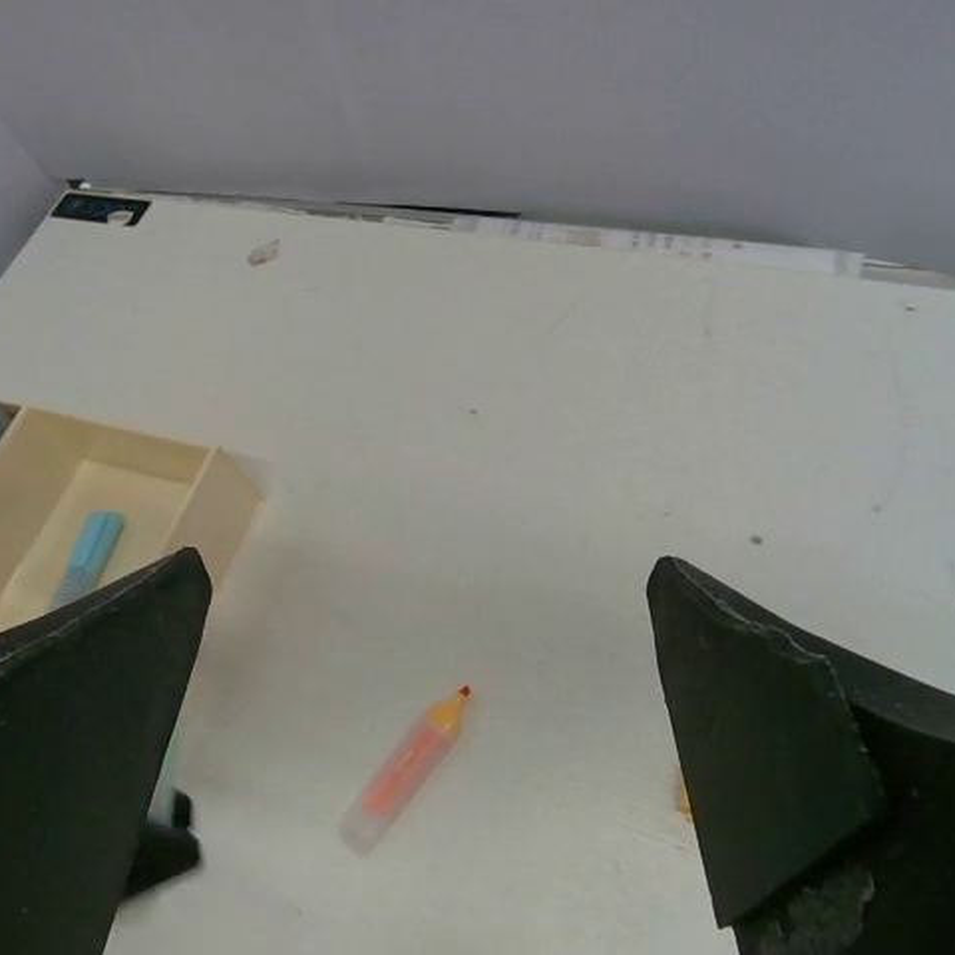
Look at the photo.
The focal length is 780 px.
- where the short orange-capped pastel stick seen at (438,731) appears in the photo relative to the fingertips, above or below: below
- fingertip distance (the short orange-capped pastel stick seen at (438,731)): 31.5 centimeters
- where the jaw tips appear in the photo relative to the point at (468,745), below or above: above
